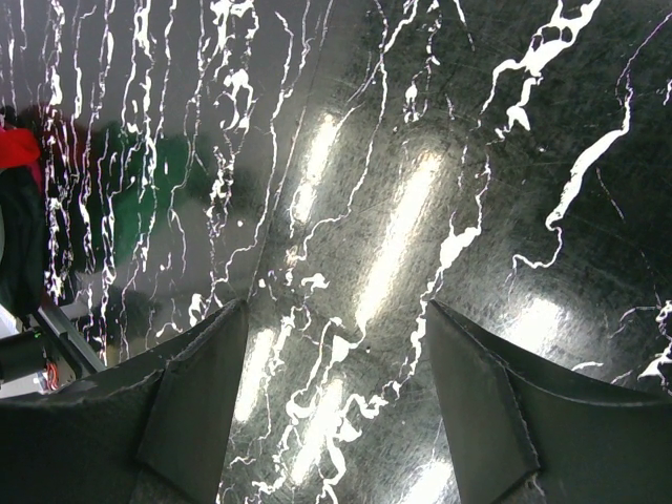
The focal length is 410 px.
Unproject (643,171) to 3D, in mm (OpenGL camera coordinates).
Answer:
(125, 35, -167)

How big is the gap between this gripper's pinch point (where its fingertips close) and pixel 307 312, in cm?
14.5

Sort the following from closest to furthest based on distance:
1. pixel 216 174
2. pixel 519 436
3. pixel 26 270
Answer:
pixel 519 436 < pixel 216 174 < pixel 26 270

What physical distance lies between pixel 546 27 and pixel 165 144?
0.30m

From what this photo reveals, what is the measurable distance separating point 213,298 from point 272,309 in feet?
0.23

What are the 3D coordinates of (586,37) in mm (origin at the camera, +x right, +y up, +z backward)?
(103, 92, -170)

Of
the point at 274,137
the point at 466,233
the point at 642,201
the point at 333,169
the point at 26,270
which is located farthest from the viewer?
the point at 26,270

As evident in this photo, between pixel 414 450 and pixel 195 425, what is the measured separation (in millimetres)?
200

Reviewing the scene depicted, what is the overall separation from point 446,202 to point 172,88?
0.25 meters

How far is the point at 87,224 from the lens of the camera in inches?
18.51

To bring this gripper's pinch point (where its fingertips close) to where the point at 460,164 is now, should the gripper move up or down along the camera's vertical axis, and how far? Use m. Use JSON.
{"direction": "up", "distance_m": 0.067}

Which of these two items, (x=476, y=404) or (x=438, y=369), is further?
(x=438, y=369)

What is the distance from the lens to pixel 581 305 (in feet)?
0.62

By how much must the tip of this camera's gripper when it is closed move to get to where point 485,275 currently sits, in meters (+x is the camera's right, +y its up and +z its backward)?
(0.077, 0.009, -0.064)

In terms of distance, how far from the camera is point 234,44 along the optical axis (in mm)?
287

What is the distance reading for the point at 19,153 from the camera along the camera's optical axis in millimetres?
478

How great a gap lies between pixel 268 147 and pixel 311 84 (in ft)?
0.18

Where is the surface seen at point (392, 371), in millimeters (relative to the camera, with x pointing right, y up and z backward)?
(33, -72, -258)

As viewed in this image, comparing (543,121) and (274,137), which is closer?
(543,121)

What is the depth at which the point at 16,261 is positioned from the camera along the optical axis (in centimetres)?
54.7

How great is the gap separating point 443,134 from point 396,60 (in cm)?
4.9

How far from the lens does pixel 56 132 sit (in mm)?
477

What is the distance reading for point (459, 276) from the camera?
222mm

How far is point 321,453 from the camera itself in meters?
0.31

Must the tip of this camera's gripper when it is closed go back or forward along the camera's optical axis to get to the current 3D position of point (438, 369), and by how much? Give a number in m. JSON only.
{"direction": "back", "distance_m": 0.019}

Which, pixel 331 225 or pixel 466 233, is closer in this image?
pixel 466 233

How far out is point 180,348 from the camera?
10.0cm
